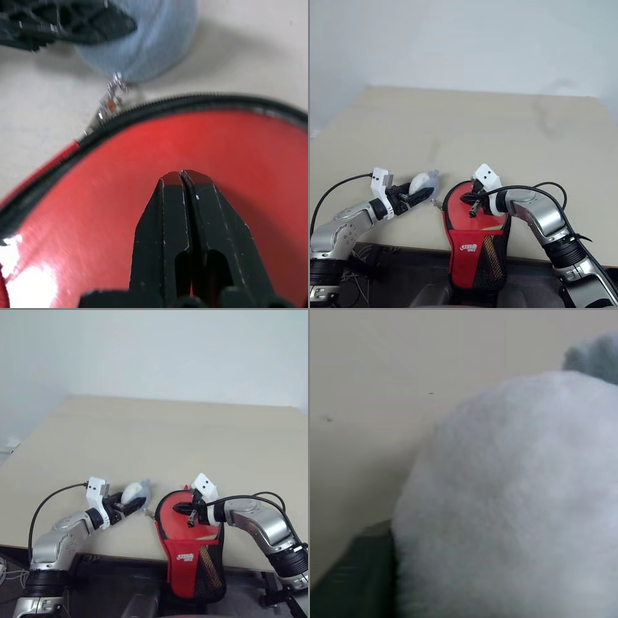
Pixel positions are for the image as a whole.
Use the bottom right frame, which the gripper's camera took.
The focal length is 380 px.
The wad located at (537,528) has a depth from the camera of 61 mm.
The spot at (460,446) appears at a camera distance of 74 mm.
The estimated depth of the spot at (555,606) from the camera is 59 mm.
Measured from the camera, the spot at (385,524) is 87 mm away.
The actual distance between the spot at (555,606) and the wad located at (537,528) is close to 13 mm.
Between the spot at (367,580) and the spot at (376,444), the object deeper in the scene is the spot at (376,444).
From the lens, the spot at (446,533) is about 68 mm away.
